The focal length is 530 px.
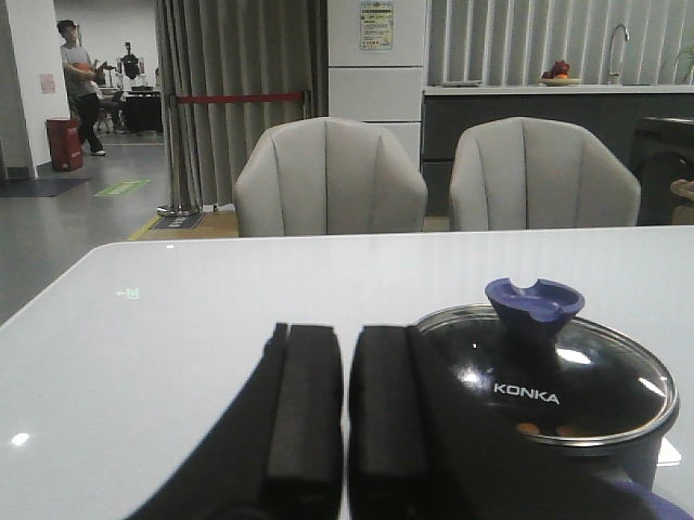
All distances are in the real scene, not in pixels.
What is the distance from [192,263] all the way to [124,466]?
44.7 cm

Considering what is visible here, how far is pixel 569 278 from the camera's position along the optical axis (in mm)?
744

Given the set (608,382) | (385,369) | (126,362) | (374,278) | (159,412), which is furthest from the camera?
(374,278)

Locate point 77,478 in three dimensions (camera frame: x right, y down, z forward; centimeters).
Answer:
(-19.4, 17.4, 38.4)

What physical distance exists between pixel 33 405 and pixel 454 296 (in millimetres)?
473

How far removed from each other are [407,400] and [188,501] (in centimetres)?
4.0

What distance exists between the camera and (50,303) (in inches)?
26.83

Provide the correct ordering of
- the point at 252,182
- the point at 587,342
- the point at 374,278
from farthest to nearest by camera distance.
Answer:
the point at 252,182
the point at 374,278
the point at 587,342

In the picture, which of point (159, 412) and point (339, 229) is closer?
point (159, 412)

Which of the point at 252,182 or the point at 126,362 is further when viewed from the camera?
the point at 252,182

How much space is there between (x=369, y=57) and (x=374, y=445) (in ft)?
10.592

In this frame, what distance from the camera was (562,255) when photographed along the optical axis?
83.8 centimetres

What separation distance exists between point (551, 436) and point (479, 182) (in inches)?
44.85

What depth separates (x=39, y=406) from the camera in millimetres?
469

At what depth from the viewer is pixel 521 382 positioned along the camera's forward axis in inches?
12.41

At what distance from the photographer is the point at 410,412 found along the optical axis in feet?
0.286

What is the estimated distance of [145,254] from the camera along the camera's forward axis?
866mm

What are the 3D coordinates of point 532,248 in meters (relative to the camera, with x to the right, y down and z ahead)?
(0.301, 0.021, 0.868)

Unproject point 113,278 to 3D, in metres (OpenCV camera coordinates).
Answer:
(-0.334, 0.061, 0.762)

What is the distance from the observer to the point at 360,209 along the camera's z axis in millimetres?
1411

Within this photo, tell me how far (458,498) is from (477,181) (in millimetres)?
1348

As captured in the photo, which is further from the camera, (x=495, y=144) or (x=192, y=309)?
(x=495, y=144)

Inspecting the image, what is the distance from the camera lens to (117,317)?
638 mm
